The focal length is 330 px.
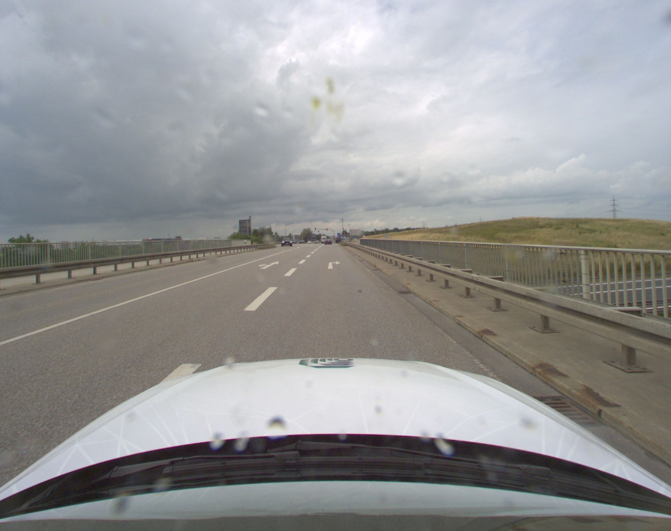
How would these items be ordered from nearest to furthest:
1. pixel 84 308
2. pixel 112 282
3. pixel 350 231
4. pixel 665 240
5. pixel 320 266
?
pixel 84 308, pixel 112 282, pixel 320 266, pixel 350 231, pixel 665 240

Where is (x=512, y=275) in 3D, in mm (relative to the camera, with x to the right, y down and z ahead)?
(3839, 194, 7458)

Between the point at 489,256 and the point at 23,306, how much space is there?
11.3 m

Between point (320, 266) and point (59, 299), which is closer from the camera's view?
point (59, 299)

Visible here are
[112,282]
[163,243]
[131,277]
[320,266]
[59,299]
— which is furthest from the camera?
[163,243]

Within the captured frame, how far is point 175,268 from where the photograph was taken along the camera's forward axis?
17.6 meters

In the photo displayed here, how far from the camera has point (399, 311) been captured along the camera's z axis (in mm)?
6835

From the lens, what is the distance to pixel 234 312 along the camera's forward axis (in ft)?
22.5

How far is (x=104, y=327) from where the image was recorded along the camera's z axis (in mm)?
5786

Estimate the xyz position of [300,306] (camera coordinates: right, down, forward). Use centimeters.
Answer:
(-79, 87, 745)

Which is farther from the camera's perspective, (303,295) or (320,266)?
(320,266)

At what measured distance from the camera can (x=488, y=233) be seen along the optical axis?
75.3 metres

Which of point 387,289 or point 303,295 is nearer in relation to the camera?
point 303,295

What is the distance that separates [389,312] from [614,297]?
3436mm

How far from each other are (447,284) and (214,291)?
6495mm

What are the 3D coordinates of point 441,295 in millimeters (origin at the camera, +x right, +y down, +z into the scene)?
(2486, 666, 8084)

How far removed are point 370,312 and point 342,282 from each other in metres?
4.70

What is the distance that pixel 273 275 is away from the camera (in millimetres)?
13558

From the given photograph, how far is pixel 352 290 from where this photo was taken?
954 centimetres

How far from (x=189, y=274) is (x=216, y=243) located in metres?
22.5

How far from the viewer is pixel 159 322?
20.0ft

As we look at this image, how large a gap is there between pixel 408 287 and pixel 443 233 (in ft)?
247

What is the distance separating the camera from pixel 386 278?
12.1m
